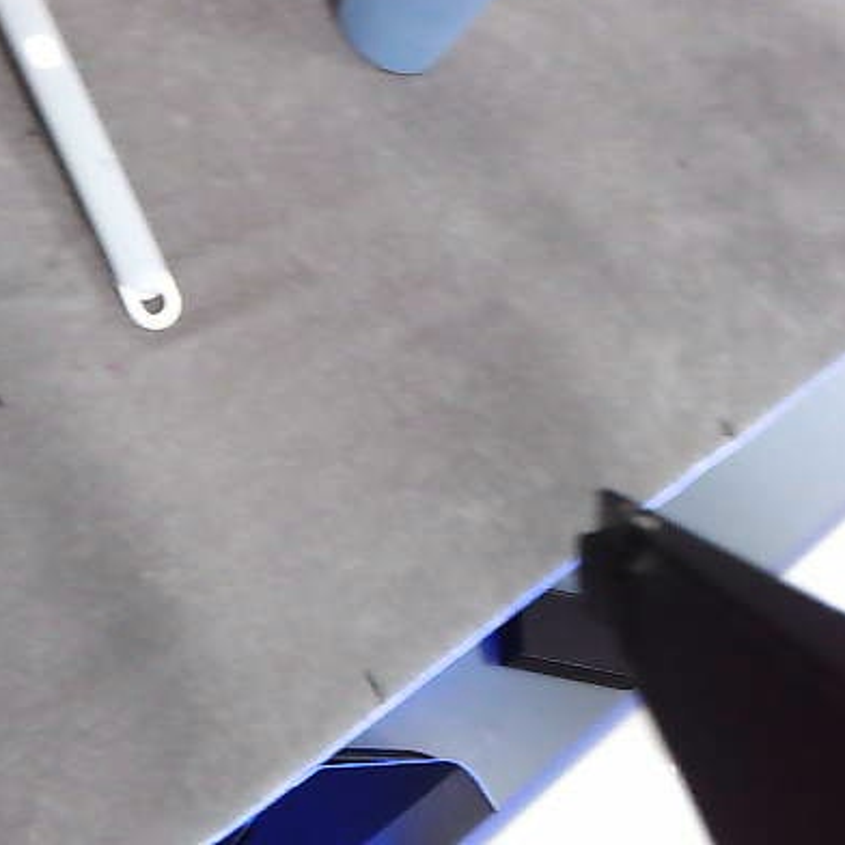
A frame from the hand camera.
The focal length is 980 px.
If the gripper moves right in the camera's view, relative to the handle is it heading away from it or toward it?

Away from it.

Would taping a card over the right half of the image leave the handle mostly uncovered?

Yes.

